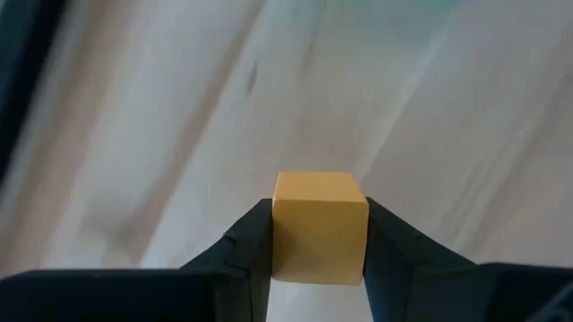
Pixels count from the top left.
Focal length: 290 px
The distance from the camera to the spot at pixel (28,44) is 15 cm.
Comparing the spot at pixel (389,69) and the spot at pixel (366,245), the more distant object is the spot at pixel (389,69).
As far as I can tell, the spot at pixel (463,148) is 14 cm from the camera.
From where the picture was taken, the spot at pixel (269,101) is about 15 cm away.
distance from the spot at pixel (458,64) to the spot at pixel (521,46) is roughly 3 cm
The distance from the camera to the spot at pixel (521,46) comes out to 13 cm.
